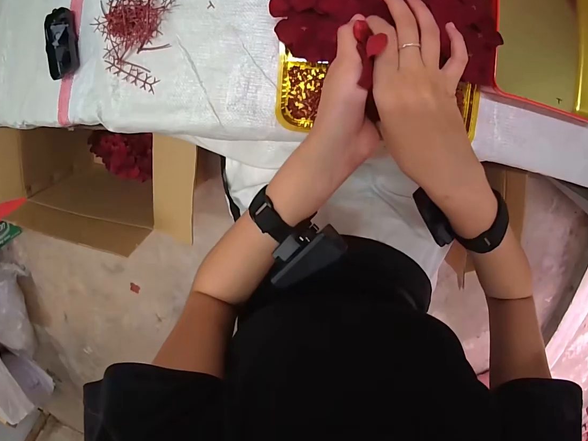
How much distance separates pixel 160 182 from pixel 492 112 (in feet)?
2.043

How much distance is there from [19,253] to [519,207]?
2081 millimetres

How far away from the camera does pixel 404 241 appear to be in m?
0.413

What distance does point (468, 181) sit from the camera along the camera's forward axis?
0.229 meters

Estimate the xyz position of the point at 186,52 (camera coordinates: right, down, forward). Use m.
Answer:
(-0.137, -0.208, 0.358)

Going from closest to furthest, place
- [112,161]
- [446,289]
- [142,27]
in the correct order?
1. [142,27]
2. [112,161]
3. [446,289]

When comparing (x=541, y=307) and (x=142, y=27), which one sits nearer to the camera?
(x=142, y=27)

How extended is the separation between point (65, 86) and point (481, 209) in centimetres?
55.6

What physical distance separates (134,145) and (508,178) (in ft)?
3.422

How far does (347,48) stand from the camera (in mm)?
233

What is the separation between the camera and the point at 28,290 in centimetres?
134.4

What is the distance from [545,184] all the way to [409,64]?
3.714ft

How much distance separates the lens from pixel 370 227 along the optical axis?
1.346 ft

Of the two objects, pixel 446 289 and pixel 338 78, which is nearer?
pixel 338 78

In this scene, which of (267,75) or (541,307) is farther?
(541,307)

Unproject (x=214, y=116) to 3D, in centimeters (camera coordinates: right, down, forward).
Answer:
(-9.8, -12.7, 38.3)

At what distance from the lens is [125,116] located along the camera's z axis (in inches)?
15.28

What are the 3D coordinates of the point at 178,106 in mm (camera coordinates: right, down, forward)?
(-148, -143, 382)

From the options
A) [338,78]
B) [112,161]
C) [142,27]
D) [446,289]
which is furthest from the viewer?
[446,289]

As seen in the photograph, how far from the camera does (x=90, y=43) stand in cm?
35.6

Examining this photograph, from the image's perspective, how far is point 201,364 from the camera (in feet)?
0.773

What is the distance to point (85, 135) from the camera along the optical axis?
3.094 feet

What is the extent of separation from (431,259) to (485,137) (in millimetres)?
184
